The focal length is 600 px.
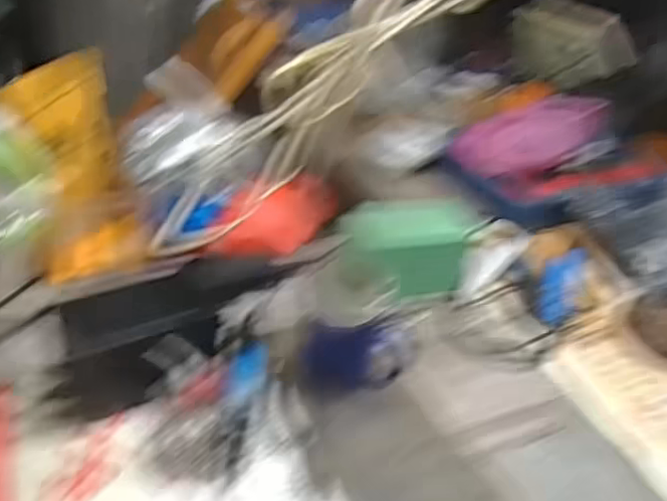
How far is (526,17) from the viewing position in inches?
58.09

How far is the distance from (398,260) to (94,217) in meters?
0.45

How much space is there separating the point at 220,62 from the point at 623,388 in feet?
3.04

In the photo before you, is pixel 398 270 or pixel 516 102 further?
pixel 516 102

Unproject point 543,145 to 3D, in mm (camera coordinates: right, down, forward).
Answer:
(376, -185, 1083)

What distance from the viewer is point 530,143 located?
107.4 cm

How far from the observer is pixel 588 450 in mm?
643

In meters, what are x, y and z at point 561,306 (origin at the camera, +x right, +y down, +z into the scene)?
(0.321, 0.079, 0.843)

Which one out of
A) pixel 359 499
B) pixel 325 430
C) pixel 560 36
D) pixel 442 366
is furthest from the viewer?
pixel 560 36

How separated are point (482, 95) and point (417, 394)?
1105mm

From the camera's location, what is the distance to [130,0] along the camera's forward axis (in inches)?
63.80

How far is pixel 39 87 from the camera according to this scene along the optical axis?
0.78 meters

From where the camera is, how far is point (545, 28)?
4.739ft

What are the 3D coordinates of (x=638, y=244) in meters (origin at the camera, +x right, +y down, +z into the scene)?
(0.473, -0.007, 0.933)

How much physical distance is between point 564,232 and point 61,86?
2.581 feet

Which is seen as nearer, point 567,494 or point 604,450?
point 567,494

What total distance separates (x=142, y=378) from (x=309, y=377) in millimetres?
173

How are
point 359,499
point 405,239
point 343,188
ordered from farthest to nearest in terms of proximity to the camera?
point 343,188 > point 405,239 > point 359,499

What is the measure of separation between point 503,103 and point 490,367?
0.98m

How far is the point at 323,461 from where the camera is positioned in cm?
57.5

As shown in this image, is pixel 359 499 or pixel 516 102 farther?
pixel 516 102

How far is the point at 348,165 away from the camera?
3.889 feet

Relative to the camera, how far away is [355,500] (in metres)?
0.55
